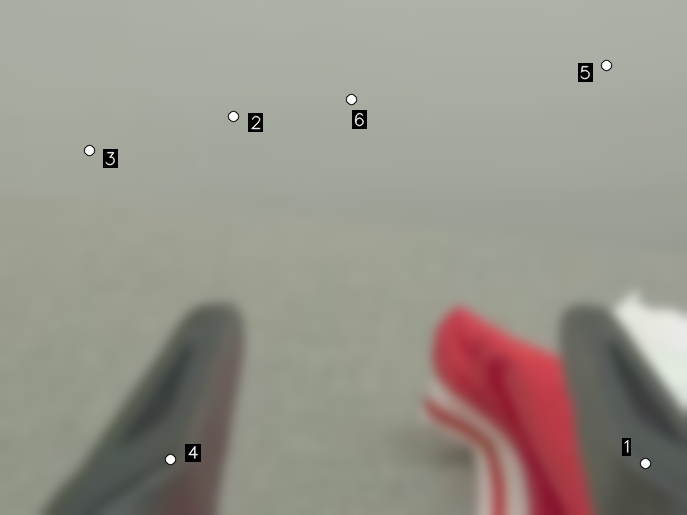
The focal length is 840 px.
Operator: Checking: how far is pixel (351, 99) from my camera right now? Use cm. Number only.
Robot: 70.9
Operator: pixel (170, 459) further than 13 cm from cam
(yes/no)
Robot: no
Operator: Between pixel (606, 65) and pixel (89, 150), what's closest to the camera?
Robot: pixel (606, 65)
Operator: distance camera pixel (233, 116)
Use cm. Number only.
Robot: 73.8
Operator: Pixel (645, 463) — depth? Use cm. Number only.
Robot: 7.5
